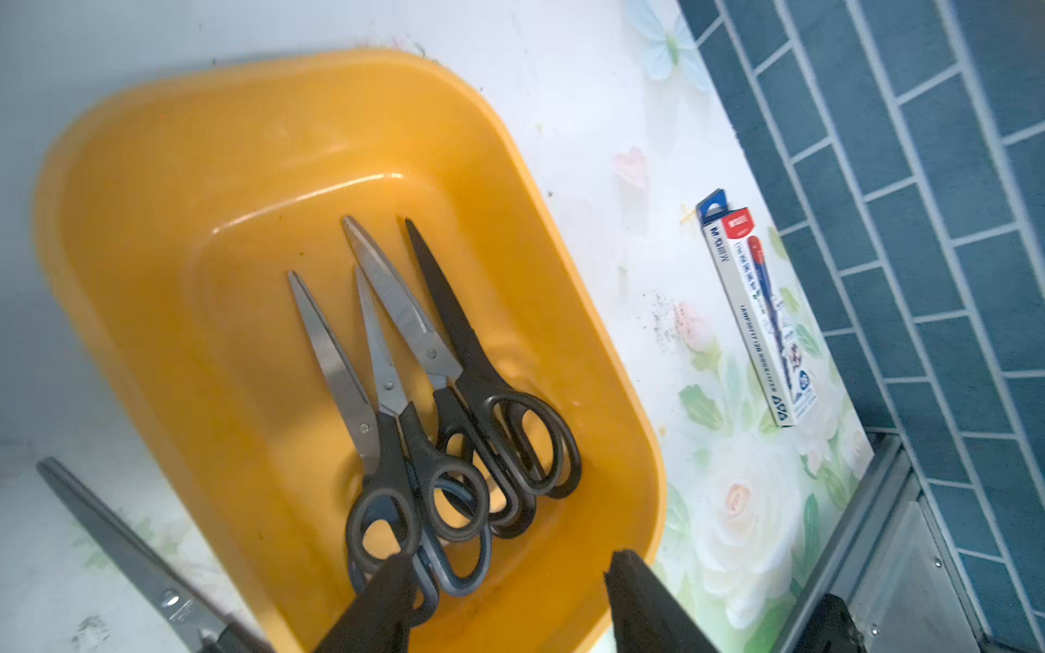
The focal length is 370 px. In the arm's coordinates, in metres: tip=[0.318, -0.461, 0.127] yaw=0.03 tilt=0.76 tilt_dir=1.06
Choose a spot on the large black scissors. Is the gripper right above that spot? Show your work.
Large black scissors: at (393, 499)
Spot straight below the gripper: (432, 493)
Error right in the image ≈ -0.017 m
Error up in the image ≈ -0.001 m
Image right, in the arm's axes = (cos(yaw), sin(yaw)) = (cos(0.03), sin(0.03)) = (1.000, 0.030)
Image up, in the arm's axes = (-sin(yaw), cos(yaw)) = (-0.030, 1.000)
Move = error right × image right + error up × image up = -0.017 × (1.000, 0.030) + (-0.001) × (-0.030, 1.000) = (-0.017, -0.002) m
New position = tip + move = (0.318, -0.461) + (-0.017, -0.002) = (0.301, -0.463) m
Length of the move = √((-0.017)² + (-0.002)²) = 0.017 m
Lined up (within 0.02 m)? 0.017 < 0.02, so yes
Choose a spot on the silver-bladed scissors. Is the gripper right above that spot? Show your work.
Silver-bladed scissors: at (208, 633)
Spot straight below the gripper: (432, 493)
Error right in the image ≈ -0.085 m
Error up in the image ≈ -0.050 m
Image right, in the arm's axes = (cos(yaw), sin(yaw)) = (cos(0.03), sin(0.03)) = (1.000, 0.030)
Image up, in the arm's axes = (-sin(yaw), cos(yaw)) = (-0.030, 1.000)
Move = error right × image right + error up × image up = -0.085 × (1.000, 0.030) + (-0.050) × (-0.030, 1.000) = (-0.084, -0.053) m
New position = tip + move = (0.318, -0.461) + (-0.084, -0.053) = (0.234, -0.514) m
Length of the move = √((-0.084)² + (-0.053)²) = 0.099 m
Lined up (within 0.02 m)? 0.099 ≥ 0.02, so no
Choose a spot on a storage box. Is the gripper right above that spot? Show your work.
Storage box: at (735, 246)
Spot straight below the gripper: (432, 493)
Error right in the image ≈ 0.249 m
Error up in the image ≈ 0.162 m
Image right, in the arm's axes = (cos(yaw), sin(yaw)) = (cos(0.03), sin(0.03)) = (1.000, 0.030)
Image up, in the arm's axes = (-sin(yaw), cos(yaw)) = (-0.030, 1.000)
Move = error right × image right + error up × image up = 0.249 × (1.000, 0.030) + 0.162 × (-0.030, 1.000) = (0.244, 0.169) m
New position = tip + move = (0.318, -0.461) + (0.244, 0.169) = (0.562, -0.292) m
Length of the move = √(0.244² + 0.169²) = 0.297 m
Lined up (within 0.02 m)? 0.297 ≥ 0.02, so no
